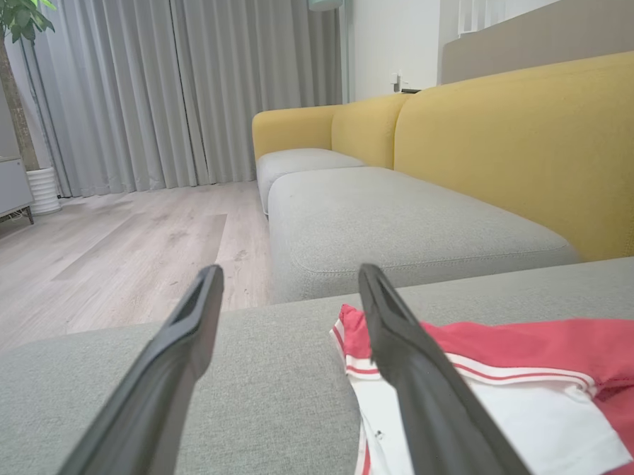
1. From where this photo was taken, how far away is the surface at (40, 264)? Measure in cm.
I'd estimate 156.2 cm.
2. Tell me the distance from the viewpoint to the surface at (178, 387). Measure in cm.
6.5 cm from the camera.
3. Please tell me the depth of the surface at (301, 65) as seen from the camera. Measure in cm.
Roughly 332.5 cm.
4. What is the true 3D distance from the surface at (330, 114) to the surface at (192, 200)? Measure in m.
Around 1.289 m.
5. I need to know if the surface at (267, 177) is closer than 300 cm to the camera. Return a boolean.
True
